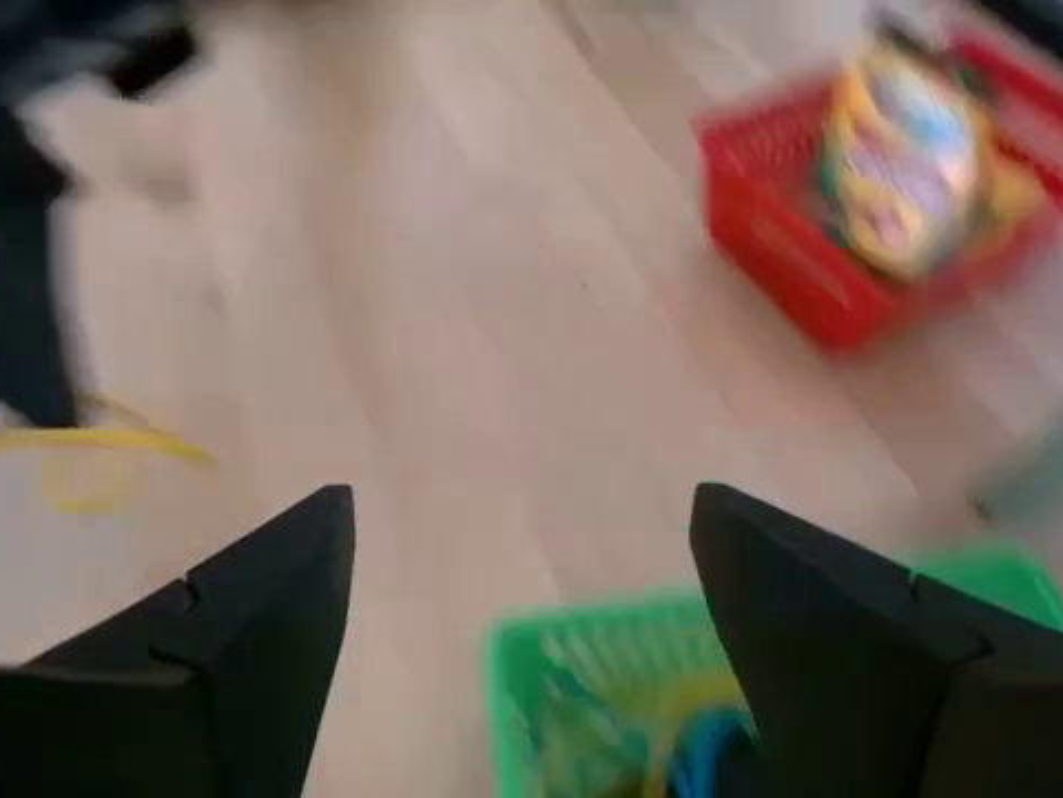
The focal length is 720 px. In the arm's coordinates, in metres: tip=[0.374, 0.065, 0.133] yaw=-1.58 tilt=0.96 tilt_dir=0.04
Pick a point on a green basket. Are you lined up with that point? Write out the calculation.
Green basket: pixel (607, 668)
Going straight down, the gripper lands at: (535, 696)
Offset right in the picture: about 0.022 m
Offset up in the picture: about 0.008 m
Picture right, in the arm's axes = (cos(yaw), sin(yaw)) = (cos(-1.58), sin(-1.58)) = (-0.009, -1.000)
Picture up, in the arm's axes = (-sin(yaw), cos(yaw)) = (1.000, -0.009)
Move = offset right * picture right + offset up * picture up = 0.022 * (-0.009, -1.000) + 0.008 * (1.000, -0.009) = (0.008, -0.022) m
Target = tip + move = (0.374, 0.065) + (0.008, -0.022) = (0.382, 0.043) m
Length of the move = sqrt(0.008^2 + (-0.022)^2) = 0.023 m
Lined up (within 0.02 m)? 0.023 >= 0.02, so no
